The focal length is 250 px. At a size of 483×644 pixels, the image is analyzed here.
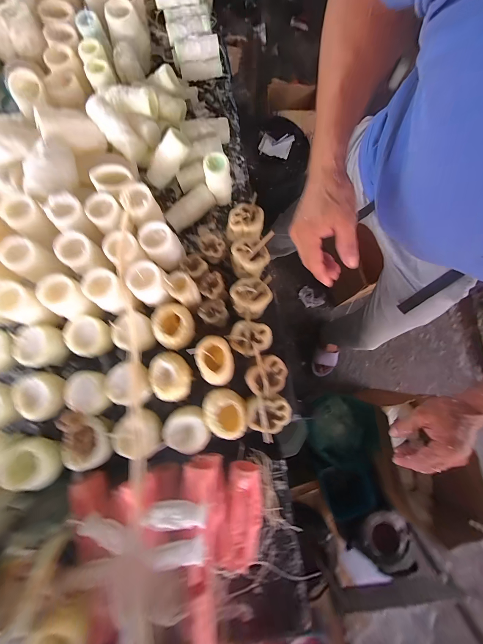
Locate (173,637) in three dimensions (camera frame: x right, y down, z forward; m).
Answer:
(-0.099, 0.461, 0.362)

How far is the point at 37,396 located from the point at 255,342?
1.265 ft

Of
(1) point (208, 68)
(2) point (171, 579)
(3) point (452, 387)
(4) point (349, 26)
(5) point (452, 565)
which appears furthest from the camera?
(3) point (452, 387)

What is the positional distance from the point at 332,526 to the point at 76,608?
29.66 inches

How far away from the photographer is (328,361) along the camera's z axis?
1137 mm

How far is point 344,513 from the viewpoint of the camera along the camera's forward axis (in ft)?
2.875

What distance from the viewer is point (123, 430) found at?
41.0cm

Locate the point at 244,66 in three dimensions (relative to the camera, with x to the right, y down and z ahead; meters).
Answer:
(0.014, -1.109, 1.077)

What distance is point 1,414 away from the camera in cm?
41.2

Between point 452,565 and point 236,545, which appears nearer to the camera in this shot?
point 236,545

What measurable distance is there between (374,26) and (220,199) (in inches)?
13.37

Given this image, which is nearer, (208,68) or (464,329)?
(208,68)

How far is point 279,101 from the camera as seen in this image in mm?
1234

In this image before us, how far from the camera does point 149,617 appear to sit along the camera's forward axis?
363 millimetres

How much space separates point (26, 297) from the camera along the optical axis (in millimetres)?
426

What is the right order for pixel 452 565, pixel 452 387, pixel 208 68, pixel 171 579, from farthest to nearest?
1. pixel 452 387
2. pixel 452 565
3. pixel 208 68
4. pixel 171 579

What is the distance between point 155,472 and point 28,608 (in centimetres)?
23.0

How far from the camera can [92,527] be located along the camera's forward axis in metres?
0.406

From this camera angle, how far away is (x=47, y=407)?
425 mm

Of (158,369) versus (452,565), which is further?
(452,565)

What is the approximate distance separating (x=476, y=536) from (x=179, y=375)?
1028mm

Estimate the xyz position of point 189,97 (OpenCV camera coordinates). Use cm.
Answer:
(-12.6, -54.2, 59.9)

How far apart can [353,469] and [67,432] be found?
0.920 m
